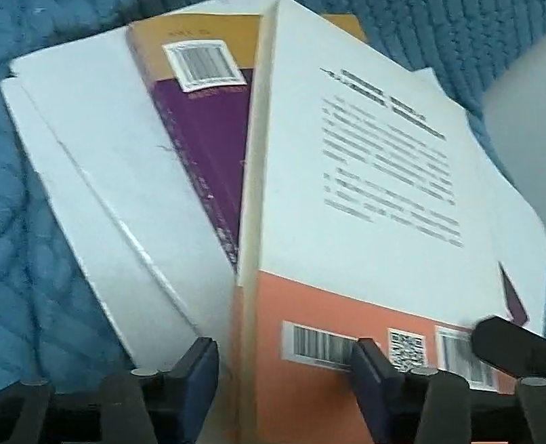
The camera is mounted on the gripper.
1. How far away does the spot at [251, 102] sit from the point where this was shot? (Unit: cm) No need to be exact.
Approximately 24 centimetres
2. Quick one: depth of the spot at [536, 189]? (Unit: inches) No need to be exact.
Approximately 18 inches
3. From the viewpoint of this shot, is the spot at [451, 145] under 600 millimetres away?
Yes
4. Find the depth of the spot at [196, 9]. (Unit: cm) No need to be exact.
Approximately 25 centimetres
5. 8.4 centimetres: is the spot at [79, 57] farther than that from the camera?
Yes
